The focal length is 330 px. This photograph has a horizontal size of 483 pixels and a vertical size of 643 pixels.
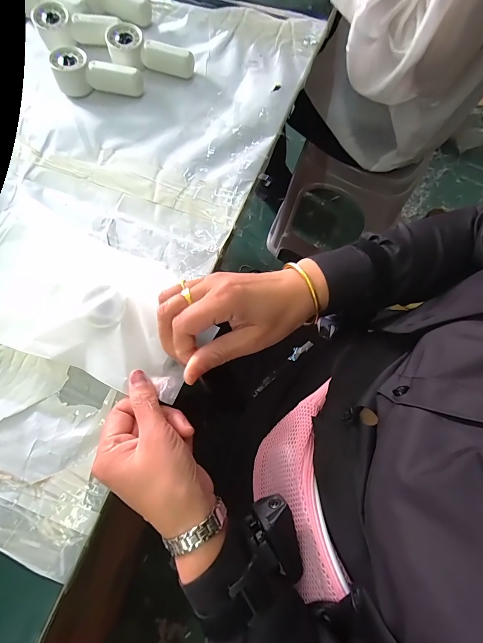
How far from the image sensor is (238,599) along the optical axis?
23.9 centimetres

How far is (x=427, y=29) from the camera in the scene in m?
0.395

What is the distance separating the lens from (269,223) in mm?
1248

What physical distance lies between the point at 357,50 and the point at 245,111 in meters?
0.174

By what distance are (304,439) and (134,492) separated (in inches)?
6.59

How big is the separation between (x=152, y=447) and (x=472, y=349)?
22.9 centimetres

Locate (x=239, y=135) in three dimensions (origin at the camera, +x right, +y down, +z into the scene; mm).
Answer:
(-3, -235, 421)

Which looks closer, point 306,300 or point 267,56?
point 306,300

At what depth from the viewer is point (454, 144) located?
1.287 m

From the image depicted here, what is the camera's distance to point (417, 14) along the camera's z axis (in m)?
0.409

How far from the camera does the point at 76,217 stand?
384 mm

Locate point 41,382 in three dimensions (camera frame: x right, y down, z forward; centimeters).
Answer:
(-19.8, 6.0, 32.9)

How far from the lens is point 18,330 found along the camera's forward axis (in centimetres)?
30.9

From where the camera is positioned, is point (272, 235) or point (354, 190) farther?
point (272, 235)

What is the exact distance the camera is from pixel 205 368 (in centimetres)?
27.0

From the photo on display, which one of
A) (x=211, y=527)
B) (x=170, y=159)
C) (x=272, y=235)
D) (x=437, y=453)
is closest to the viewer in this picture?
(x=437, y=453)

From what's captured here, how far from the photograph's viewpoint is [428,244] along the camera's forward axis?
1.035 feet

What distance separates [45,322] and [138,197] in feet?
0.589

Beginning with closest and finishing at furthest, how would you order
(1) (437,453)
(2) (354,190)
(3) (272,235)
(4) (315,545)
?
(1) (437,453)
(4) (315,545)
(2) (354,190)
(3) (272,235)

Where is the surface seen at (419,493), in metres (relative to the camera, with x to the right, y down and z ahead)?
(0.095, 0.092, 0.178)

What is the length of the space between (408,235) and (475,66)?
361mm

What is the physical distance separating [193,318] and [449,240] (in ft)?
0.860

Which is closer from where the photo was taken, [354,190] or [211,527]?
[211,527]
